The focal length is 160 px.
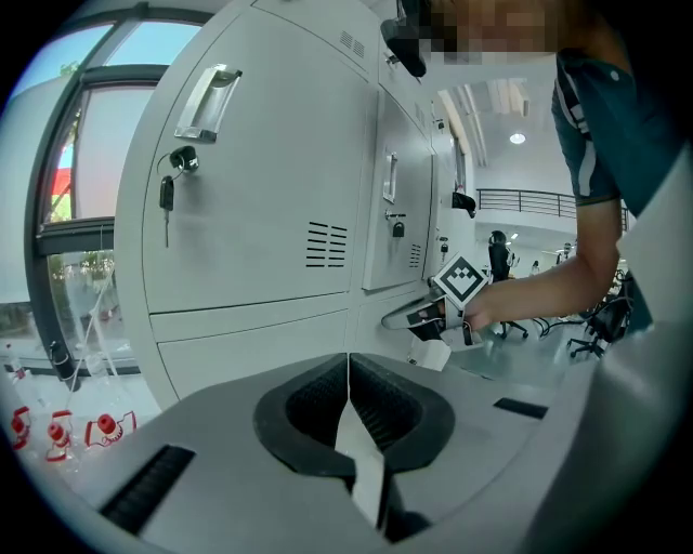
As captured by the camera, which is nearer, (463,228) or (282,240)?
(282,240)

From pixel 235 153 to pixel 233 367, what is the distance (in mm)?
242

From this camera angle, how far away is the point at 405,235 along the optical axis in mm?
370

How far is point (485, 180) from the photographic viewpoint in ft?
15.26

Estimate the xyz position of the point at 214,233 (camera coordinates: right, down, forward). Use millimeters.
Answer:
(-127, -40, 131)

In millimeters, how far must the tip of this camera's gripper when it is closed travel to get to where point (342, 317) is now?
170

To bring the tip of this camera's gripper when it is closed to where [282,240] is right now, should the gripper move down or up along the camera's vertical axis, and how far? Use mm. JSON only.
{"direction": "up", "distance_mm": 93}

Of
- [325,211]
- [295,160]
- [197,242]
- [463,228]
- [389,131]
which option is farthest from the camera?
[463,228]

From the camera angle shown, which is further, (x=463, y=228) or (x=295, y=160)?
(x=463, y=228)

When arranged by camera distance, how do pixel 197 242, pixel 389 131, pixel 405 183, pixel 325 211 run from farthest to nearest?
pixel 405 183, pixel 389 131, pixel 325 211, pixel 197 242

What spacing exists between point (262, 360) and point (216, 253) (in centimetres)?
14.6

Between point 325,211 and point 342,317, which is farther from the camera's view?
point 342,317

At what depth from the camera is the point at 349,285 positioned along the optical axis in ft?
0.90

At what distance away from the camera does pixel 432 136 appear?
1.458 ft

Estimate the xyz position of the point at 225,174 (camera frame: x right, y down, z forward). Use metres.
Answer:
(-0.119, -0.099, 0.124)

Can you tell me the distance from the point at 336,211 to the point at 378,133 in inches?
7.74

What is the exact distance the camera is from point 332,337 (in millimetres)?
269

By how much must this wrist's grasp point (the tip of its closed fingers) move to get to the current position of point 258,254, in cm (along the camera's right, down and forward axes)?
(-10.5, -7.5, 5.6)

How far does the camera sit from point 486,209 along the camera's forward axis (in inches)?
191.99

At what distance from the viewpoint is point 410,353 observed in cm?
56.7

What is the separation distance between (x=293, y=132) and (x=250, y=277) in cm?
18.4

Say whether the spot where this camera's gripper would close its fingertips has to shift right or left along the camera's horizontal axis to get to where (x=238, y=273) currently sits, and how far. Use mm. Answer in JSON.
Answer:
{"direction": "left", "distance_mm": 122}

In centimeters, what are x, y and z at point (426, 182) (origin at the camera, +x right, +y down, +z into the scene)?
(23.9, -27.9, 42.6)

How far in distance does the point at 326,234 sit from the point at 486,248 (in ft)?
23.46

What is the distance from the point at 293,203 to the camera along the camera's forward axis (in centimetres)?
18.3

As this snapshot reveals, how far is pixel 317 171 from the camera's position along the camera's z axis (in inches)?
7.64

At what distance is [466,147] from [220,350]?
7064 mm
